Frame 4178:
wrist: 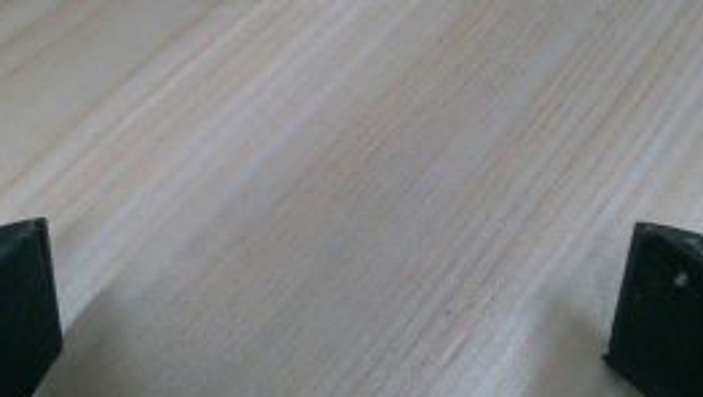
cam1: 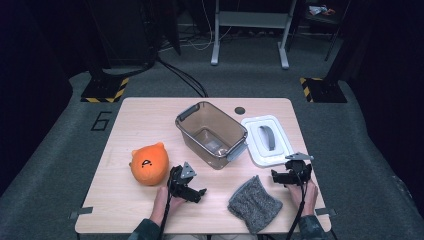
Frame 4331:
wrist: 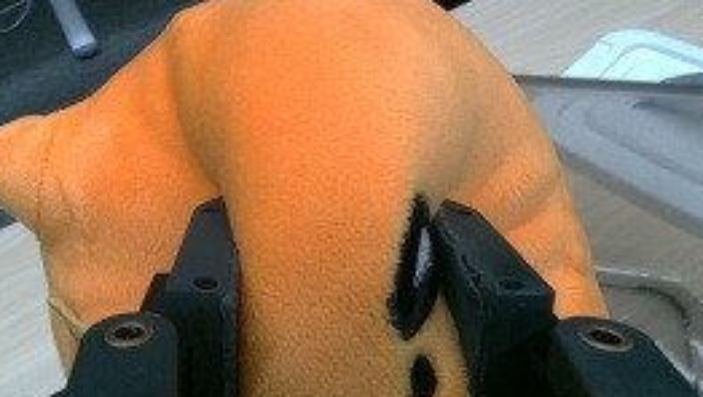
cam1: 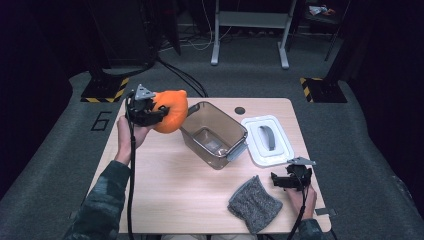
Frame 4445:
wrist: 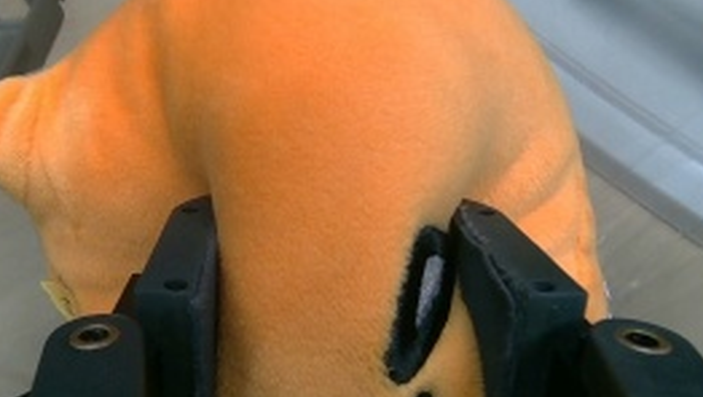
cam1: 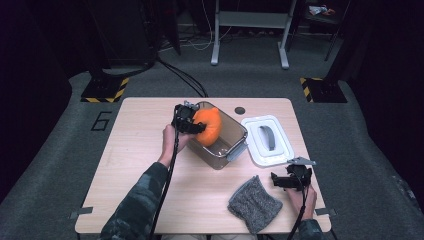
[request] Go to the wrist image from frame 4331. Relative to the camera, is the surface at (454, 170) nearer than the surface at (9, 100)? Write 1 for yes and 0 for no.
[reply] 1
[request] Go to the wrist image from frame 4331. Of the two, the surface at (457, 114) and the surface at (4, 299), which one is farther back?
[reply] The surface at (4, 299)
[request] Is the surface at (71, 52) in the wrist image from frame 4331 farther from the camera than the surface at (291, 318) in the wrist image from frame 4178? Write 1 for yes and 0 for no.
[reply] 1
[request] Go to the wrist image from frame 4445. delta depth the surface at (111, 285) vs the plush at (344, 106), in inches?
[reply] Approximately 1.0 in
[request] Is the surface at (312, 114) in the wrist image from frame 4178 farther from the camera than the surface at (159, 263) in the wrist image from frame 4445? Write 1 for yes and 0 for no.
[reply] 1
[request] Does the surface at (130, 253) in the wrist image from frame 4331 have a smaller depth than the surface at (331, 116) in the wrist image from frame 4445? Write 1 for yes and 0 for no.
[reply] 0
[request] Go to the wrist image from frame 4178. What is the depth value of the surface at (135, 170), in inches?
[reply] Approximately 4.4 in
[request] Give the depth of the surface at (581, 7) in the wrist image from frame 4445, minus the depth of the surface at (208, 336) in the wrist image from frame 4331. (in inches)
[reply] 10.5 in
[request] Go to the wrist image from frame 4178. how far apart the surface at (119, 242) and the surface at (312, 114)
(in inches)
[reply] Approximately 1.8 in
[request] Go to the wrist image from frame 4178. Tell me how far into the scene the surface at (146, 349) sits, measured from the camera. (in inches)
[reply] Approximately 3.8 in
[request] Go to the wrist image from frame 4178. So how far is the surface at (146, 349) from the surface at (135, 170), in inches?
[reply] Approximately 1.4 in
